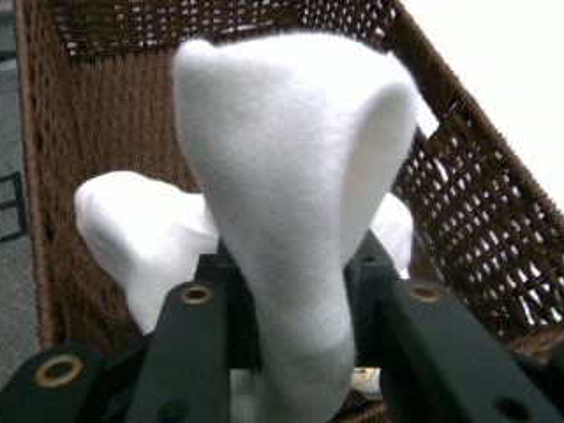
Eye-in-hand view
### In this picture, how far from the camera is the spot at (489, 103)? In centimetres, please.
Close to 42.1 cm.

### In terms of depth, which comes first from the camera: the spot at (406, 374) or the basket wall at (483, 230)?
I'd say the spot at (406, 374).

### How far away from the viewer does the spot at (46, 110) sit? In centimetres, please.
Looks like 22.8 cm.

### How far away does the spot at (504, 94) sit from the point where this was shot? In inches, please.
Close to 17.0 in.

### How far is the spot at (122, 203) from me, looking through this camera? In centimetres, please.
The depth is 13.7 cm.

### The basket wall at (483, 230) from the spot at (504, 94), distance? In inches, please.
It's about 9.5 in.

